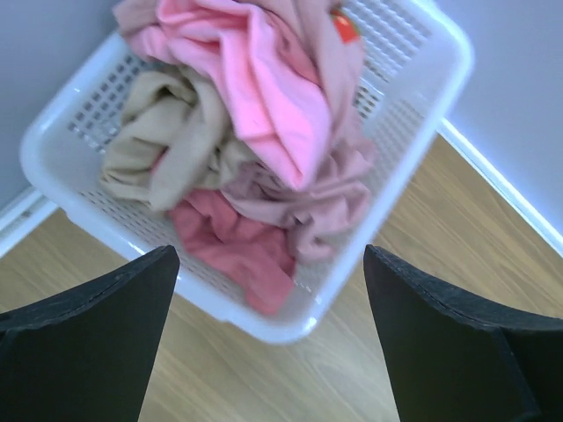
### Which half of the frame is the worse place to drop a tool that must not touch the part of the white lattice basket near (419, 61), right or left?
Right.

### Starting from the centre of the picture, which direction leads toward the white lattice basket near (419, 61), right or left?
Right.

